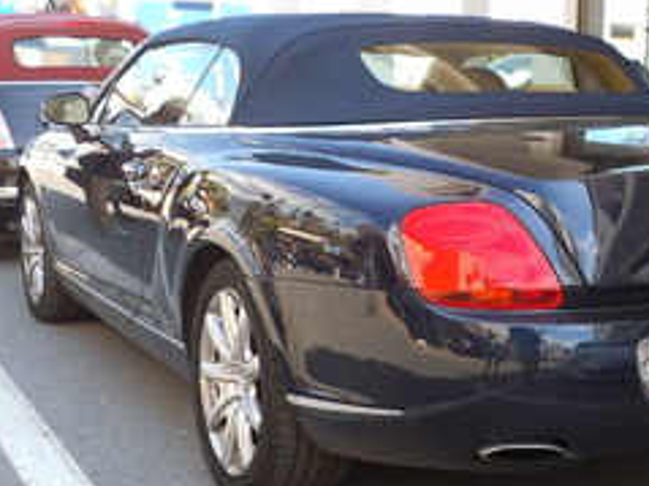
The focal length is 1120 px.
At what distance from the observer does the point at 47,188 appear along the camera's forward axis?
5347 mm

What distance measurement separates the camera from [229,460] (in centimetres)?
345

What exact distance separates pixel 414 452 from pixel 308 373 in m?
0.36

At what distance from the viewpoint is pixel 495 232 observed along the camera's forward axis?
105 inches

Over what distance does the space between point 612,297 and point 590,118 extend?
49.6 inches

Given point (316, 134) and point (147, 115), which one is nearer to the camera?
point (316, 134)

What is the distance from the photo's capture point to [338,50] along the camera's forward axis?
12.6ft

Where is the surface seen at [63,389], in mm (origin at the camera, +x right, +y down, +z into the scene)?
(-1026, 590, 4733)

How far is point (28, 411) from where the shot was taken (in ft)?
14.6

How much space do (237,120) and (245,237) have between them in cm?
69

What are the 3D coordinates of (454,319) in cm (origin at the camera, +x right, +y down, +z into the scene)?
(31, 18, 265)

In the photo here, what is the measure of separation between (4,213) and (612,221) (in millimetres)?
5311

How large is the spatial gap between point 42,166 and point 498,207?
3.25 metres

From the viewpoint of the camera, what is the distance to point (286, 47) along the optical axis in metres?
3.86

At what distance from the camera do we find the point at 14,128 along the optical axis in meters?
7.26

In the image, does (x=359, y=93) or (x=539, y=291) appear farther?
(x=359, y=93)

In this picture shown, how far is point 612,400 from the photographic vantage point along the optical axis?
103 inches

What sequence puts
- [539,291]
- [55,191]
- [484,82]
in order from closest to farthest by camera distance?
1. [539,291]
2. [484,82]
3. [55,191]

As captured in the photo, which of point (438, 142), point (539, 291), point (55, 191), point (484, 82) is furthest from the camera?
point (55, 191)

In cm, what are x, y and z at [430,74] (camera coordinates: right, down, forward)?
(37, -59, 394)

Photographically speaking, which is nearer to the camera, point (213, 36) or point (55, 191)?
point (213, 36)

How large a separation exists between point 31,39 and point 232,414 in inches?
191

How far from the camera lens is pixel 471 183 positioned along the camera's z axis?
279cm
